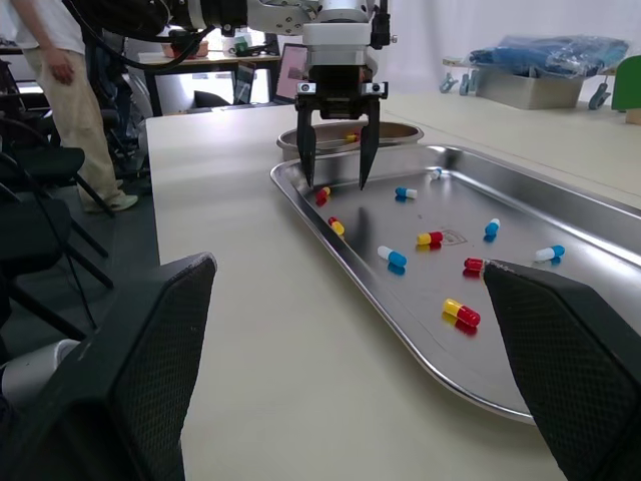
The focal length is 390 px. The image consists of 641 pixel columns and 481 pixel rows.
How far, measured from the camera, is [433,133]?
56.1cm

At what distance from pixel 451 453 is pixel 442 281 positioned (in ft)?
0.373

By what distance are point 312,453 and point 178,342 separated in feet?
0.308

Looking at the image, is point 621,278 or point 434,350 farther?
point 621,278

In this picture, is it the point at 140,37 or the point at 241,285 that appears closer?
the point at 241,285

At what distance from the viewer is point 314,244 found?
0.284 metres

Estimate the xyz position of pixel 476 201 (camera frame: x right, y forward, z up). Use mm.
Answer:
(135, 339, 34)

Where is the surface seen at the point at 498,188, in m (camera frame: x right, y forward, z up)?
(0.160, 0.350, 0.047)

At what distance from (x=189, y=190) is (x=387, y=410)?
301mm

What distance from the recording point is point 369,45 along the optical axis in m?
0.290

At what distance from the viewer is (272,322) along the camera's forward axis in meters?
0.209

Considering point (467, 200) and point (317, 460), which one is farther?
point (467, 200)

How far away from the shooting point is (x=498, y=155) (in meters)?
0.461

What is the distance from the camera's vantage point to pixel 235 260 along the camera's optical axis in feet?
0.882

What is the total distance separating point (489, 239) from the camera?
11.02 inches

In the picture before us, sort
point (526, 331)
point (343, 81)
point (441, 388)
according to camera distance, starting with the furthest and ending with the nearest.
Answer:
point (343, 81) → point (441, 388) → point (526, 331)

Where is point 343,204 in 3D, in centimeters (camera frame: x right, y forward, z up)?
(1.9, 33.8, 3.2)

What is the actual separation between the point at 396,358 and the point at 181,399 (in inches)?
4.99

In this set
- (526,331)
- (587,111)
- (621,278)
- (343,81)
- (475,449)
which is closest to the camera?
(526,331)

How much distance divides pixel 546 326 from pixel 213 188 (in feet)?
1.164

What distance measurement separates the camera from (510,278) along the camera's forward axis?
8.9cm

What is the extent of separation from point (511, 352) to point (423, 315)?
0.397 ft

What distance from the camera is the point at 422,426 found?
15.1 centimetres
